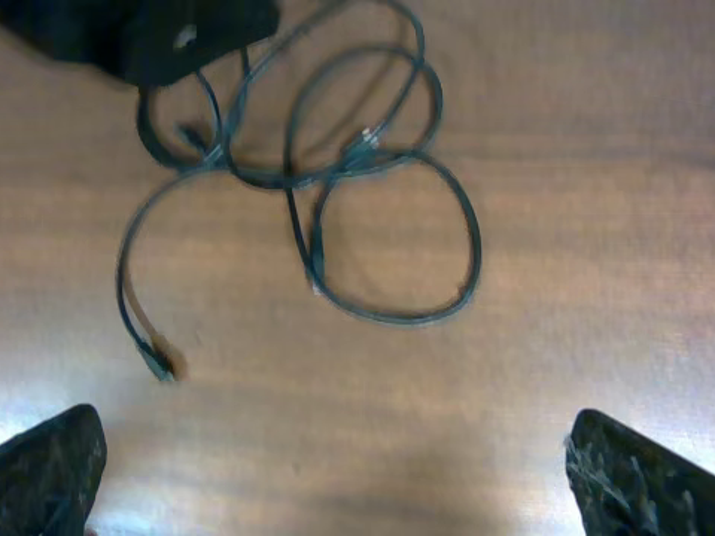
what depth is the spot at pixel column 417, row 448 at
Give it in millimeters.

359

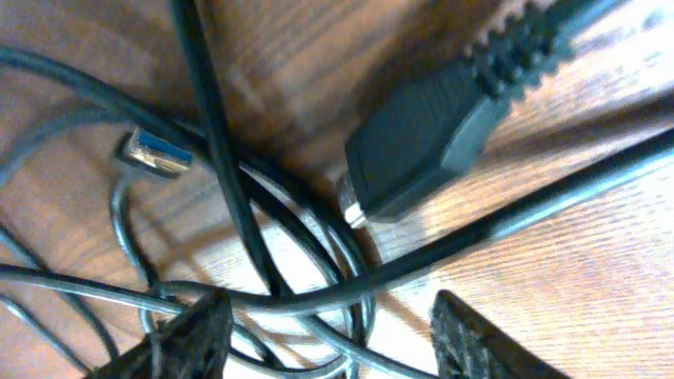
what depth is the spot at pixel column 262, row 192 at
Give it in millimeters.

98

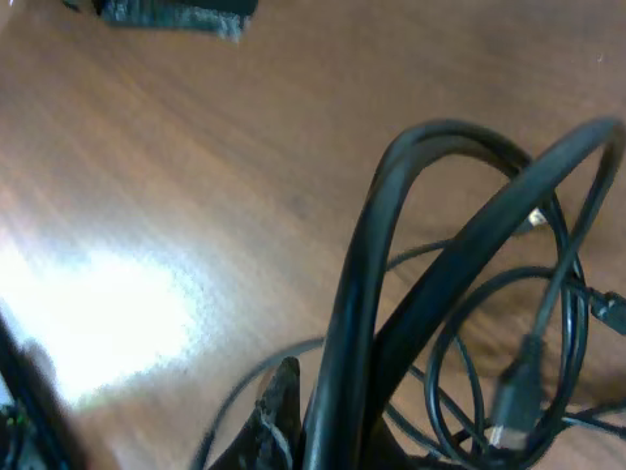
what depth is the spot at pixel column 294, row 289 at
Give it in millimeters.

353

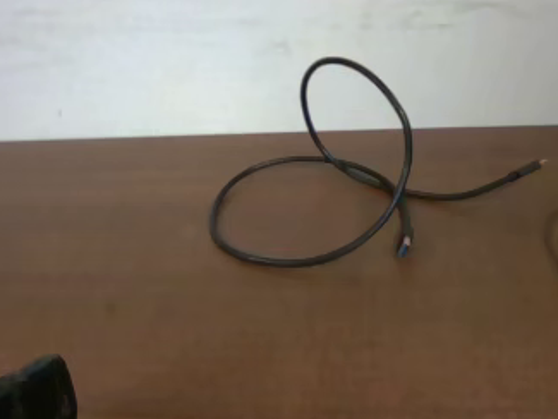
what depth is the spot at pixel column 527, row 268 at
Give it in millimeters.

382

